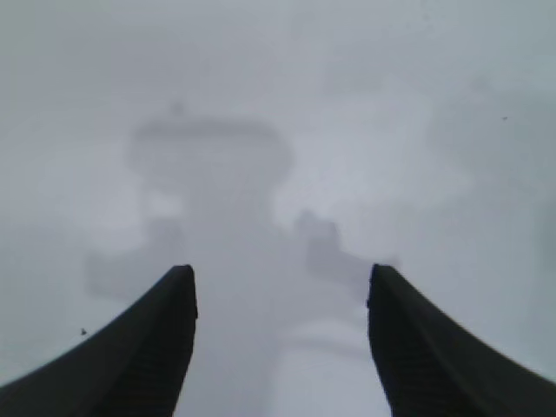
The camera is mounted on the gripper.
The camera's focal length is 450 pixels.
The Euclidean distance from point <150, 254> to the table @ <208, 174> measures 0.050 meters.
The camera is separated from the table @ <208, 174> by 0.223 meters.
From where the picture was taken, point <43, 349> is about 0.227 meters away.
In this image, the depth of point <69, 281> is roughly 0.226 meters.
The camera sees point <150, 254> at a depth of 0.225 meters.
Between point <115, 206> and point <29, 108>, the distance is 0.063 meters.
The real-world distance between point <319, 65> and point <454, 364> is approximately 0.172 meters.
